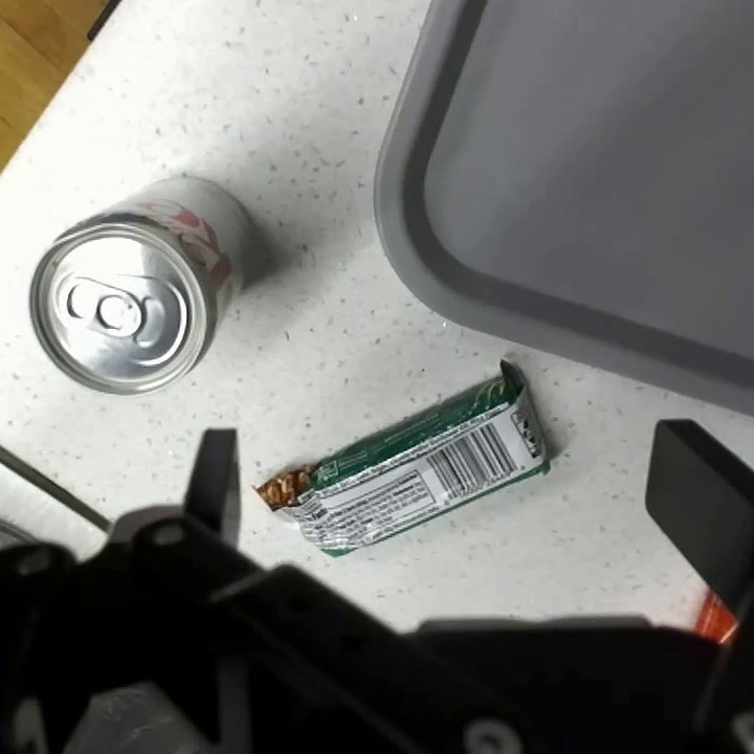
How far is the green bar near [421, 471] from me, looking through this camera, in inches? Looks like 13.0in.
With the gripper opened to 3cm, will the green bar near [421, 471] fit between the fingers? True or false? False
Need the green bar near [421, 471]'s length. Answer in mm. Approximately 120mm.
